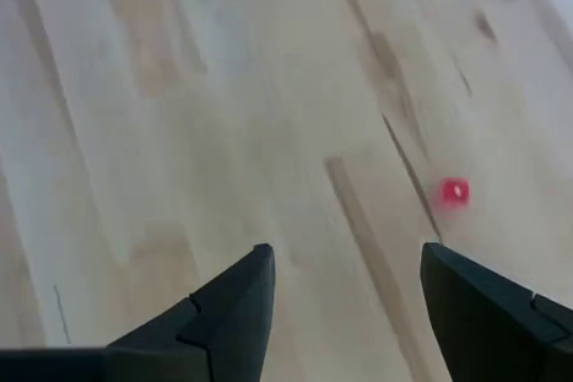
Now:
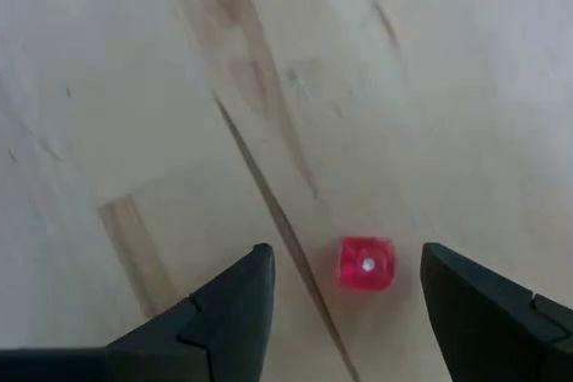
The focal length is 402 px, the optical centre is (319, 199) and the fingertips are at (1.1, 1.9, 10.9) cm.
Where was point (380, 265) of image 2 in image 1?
[465, 192]
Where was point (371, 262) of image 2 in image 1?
[460, 189]
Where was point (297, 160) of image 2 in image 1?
[421, 145]
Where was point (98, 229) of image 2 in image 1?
[325, 176]
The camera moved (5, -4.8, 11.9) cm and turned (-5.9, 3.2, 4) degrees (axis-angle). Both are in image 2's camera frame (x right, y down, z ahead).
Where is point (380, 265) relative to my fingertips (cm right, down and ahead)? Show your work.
In image 1: (465, 192)
Lens distortion: small
Without the rotation = (465, 192) rotated by (5.9, -3.2, -4) degrees = (439, 142)
Parallax in y = 142 − 265 = -123 px
Pixels from centre = 142 − 199 = -57 px
Depth = (focal length × move down − pixels from centre × move ahead) / parallax = (402 × (-4.8) − (-57) × 11.9) / (-123) = (-1929.6 − (-678.3)) / (-123) = -1251.3 / (-123) = 10.2 cm
Right of the camera = (x − centre x) × depth / focal length = (380 − 319) × 10.2 / 402 = 1.5 cm
Down from the camera = (y − centre y) × depth / focal length = (265 − 199) × 10.2 / 402 = 1.7 cm
Offset = (right, down, depth) − fingertips = (1.5, 1.7, 10.2) − (1.1, 1.9, 10.9) = (0.4, -0.2, -0.7) cm
Between the fingers? yes
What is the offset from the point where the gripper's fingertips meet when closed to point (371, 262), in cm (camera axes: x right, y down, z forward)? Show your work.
In image 1: (460, 189)
Lens distortion: small
Without the rotation = (460, 189) rotated by (5.9, -3.2, -4) degrees = (434, 139)
Parallax in y = 139 − 262 = -123 px
Pixels from centre = 139 − 199 = -60 px
Depth = (focal length × move down − pixels from centre × move ahead) / parallax = (402 × (-4.8) − (-60) × 11.9) / (-123) = (-1929.6 − (-714)) / (-123) = -1215.6 / (-123) = 9.9 cm
Right of the camera = (x − centre x) × depth / focal length = (371 − 319) × 9.9 / 402 = 1.3 cm
Down from the camera = (y − centre y) × depth / focal length = (262 − 199) × 9.9 / 402 = 1.6 cm
Offset = (right, down, depth) − fingertips = (1.3, 1.6, 9.9) − (1.1, 1.9, 10.9) = (0.2, -0.3, -1.0) cm
Between the fingers? yes
